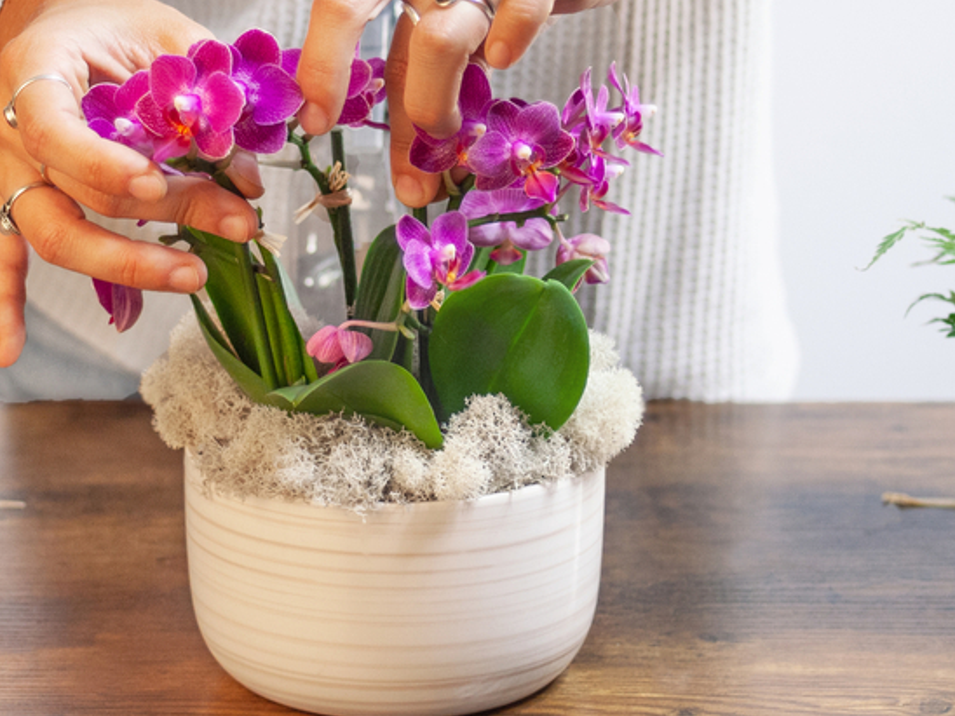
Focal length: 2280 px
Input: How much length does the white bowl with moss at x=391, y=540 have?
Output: From one end to the other, the white bowl with moss at x=391, y=540 is roughly 0.140 m.
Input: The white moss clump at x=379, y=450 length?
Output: Lengthwise, the white moss clump at x=379, y=450 comes in at around 0.156 m.
